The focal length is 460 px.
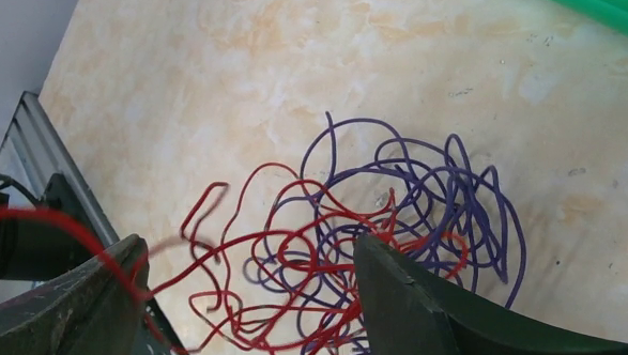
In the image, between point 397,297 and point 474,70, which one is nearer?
point 397,297

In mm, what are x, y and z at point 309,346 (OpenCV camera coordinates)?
(-3, 92, 251)

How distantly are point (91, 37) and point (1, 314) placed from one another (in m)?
0.506

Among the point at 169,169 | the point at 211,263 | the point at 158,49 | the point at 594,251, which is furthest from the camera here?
the point at 158,49

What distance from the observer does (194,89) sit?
363 mm

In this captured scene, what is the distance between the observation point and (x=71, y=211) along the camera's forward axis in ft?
1.445

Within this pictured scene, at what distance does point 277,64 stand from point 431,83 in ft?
0.370

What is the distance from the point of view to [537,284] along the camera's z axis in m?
0.194

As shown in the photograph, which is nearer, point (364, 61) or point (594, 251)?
point (594, 251)

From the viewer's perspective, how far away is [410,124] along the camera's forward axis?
0.242 m

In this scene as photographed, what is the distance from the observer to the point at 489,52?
0.224 meters

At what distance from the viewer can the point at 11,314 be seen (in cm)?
7.7

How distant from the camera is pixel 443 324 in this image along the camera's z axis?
0.084 metres

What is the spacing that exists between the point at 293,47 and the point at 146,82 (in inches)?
7.04

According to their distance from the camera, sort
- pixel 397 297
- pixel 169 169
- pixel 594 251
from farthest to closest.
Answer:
pixel 169 169
pixel 594 251
pixel 397 297

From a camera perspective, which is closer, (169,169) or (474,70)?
(474,70)

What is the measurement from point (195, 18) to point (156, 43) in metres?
0.055

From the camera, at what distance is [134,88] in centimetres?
42.3

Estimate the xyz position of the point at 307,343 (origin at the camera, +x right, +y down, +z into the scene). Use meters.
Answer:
(-0.004, 0.090, 0.252)

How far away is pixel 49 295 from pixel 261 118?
23.2 cm

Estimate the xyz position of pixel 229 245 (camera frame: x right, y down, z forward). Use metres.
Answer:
(-0.057, 0.045, 0.305)

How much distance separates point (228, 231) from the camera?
30.8cm

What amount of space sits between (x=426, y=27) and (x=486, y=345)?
20.8 cm
